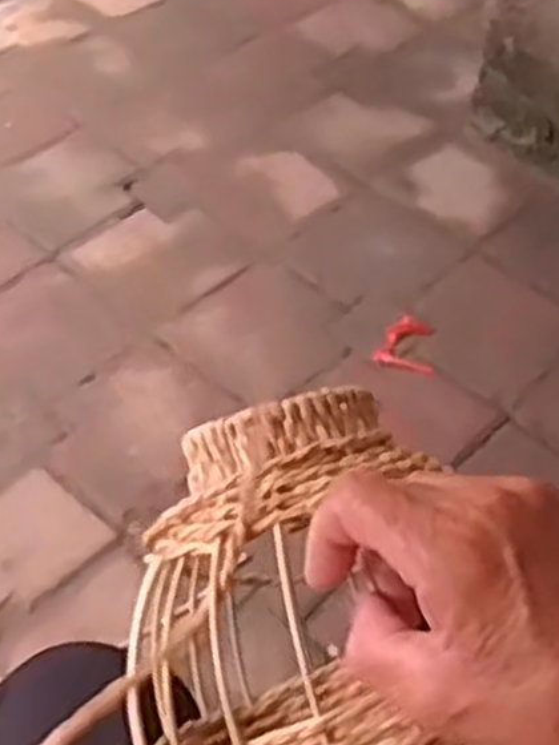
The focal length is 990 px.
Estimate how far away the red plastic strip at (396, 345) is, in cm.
124.6
